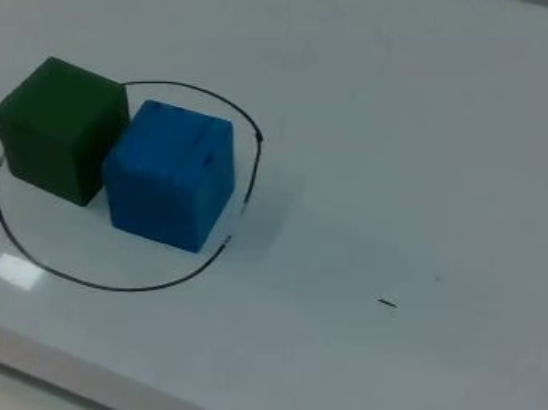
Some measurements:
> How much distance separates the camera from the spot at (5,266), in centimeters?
It's 48.7 cm away.
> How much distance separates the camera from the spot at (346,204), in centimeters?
It's 52.1 cm away.
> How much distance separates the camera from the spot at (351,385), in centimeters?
It's 44.3 cm away.
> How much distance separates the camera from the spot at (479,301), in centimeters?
It's 47.8 cm away.
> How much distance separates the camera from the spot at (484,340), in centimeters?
It's 46.3 cm away.
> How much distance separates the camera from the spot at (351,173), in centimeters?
It's 53.6 cm away.
